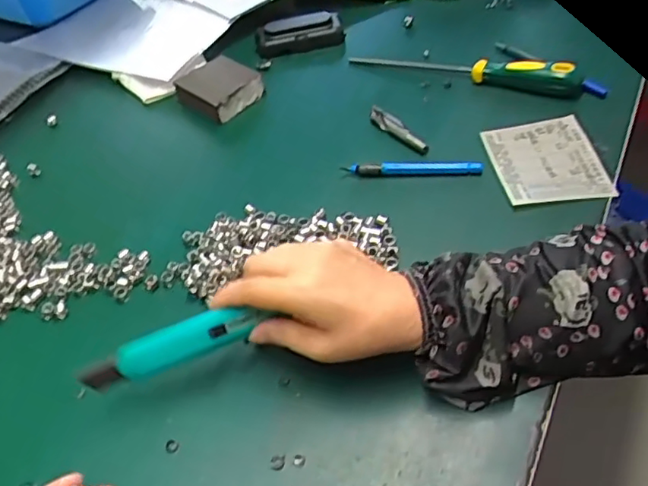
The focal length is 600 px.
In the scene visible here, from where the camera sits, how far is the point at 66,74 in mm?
765

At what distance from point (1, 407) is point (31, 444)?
46mm

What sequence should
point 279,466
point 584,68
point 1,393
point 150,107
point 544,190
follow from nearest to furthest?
point 279,466 → point 1,393 → point 544,190 → point 584,68 → point 150,107

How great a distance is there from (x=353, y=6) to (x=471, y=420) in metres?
0.58

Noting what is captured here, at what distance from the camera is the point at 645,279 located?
14.47 inches

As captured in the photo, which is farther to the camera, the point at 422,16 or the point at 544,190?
the point at 422,16

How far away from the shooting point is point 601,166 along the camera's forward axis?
20.86 inches

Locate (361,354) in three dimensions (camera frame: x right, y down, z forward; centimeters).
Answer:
(2.4, 6.9, 37.1)

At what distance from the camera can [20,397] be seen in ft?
1.43

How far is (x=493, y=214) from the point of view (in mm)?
515

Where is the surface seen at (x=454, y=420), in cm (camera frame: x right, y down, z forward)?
(8.4, 11.4, 38.6)

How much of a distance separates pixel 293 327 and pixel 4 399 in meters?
0.23

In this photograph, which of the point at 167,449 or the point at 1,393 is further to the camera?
the point at 1,393

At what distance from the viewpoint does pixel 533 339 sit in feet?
1.23

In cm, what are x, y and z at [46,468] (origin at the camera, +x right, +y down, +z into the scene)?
(-18.2, 14.8, 39.2)

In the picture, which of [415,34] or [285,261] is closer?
[285,261]

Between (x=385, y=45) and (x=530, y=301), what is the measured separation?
47.4 cm

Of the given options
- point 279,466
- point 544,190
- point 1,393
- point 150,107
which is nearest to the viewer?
point 279,466

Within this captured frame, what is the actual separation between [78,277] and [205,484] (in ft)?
0.72

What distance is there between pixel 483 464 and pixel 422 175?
10.66 inches

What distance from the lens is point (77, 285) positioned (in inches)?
19.57

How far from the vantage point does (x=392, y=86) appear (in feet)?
2.12

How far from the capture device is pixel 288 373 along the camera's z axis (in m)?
0.42
